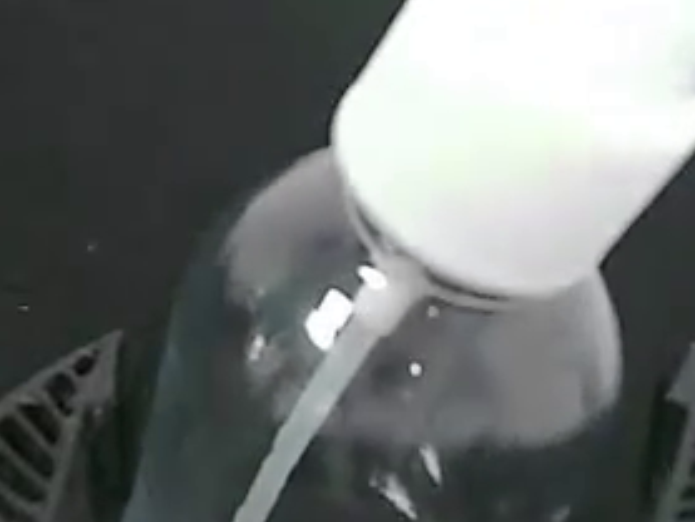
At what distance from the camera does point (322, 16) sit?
254 mm

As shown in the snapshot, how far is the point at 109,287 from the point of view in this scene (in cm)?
19.5

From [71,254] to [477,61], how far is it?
126 millimetres

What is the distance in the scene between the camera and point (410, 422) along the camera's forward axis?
10.8 centimetres

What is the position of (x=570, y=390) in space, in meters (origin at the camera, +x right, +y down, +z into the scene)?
(0.021, 0.012, 0.113)

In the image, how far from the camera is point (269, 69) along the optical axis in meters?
0.239

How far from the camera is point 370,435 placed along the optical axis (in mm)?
109

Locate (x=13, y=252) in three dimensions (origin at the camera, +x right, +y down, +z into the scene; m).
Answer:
(-0.058, -0.001, 0.194)

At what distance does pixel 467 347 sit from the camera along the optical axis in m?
0.106

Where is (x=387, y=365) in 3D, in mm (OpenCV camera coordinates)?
(4, 9, 106)

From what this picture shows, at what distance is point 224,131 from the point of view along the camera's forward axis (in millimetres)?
225

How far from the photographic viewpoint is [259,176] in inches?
8.64

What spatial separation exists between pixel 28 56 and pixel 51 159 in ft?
0.092

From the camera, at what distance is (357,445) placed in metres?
0.109
